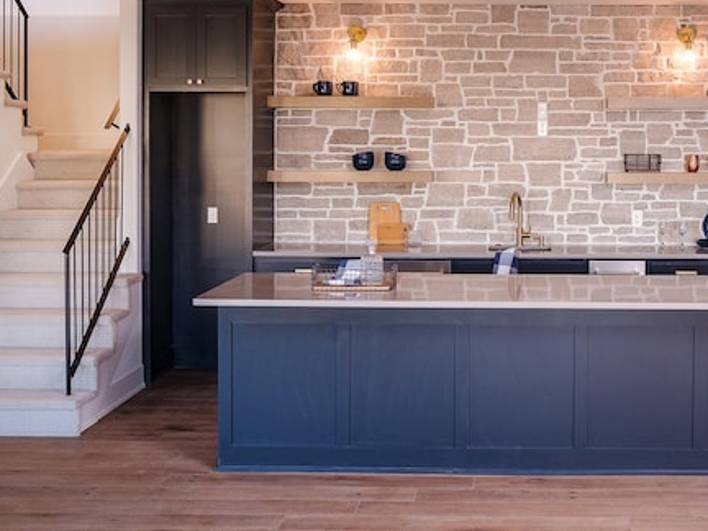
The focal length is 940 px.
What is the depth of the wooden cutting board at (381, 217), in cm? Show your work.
Edges: (375, 200), (375, 240)
Actual size ≈ 30.8 cm
Apparent size = 240 − 200 = 40 px
Depth = focal length × actual size / apparent size = 940 × 30.8 / 40 = 723.8 cm
